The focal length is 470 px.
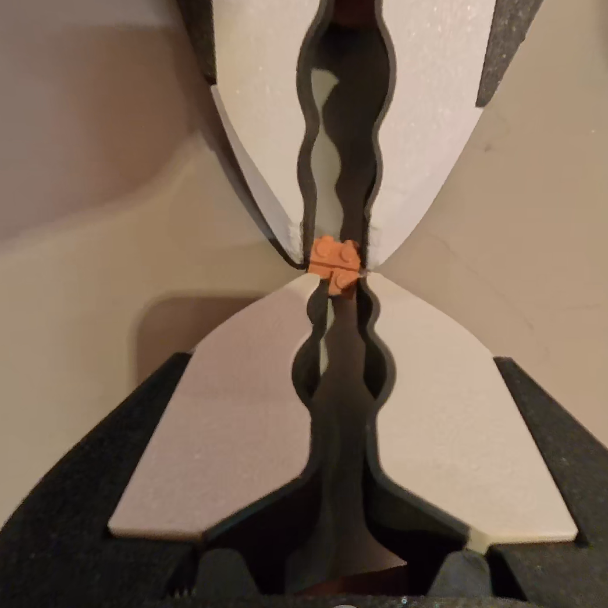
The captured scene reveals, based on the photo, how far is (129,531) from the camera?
0.065 m

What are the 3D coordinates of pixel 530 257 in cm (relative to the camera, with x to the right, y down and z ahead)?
(8.2, -1.7, 16.3)

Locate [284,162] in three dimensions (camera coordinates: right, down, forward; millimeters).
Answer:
(-5, -38, 129)

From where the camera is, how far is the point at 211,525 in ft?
0.212

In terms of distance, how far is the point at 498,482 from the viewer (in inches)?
2.67

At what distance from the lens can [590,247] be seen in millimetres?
165

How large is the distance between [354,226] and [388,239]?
0.092 ft

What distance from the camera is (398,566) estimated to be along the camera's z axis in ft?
0.438

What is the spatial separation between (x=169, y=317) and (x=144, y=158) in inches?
2.27

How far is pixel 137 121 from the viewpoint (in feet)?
0.563

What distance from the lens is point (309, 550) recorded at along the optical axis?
13.4cm

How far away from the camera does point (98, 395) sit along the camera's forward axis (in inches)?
5.71

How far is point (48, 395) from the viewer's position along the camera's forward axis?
145 millimetres

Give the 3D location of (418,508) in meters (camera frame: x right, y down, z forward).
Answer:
(0.017, 0.029, 0.065)
